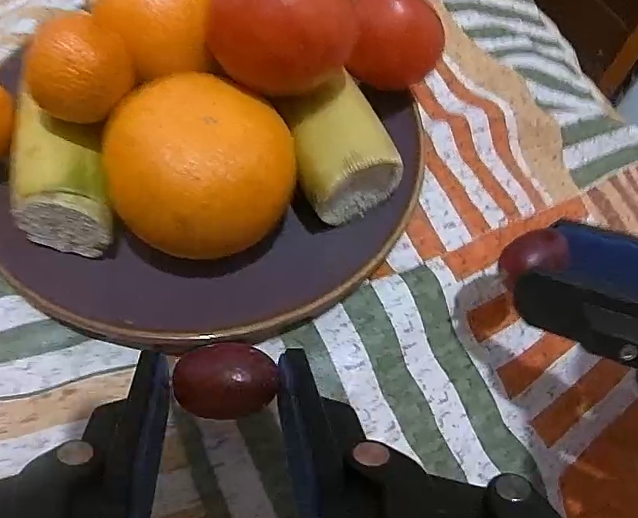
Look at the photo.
the dark purple plate seen at [209, 310] camera distance: 145 mm
true distance the big orange seen at [199, 165] to the dark red grape seen at [224, 381]: 60 mm
lens-to-big orange seen at [199, 165] distance: 129 mm
further back: the smaller tomato seen at [395, 35] or the dark red grape seen at [224, 381]: the smaller tomato
depth gap the surface at [372, 253] vs the medium orange seen at [79, 68]: 42 mm
the surface at [461, 199] depth: 188 mm
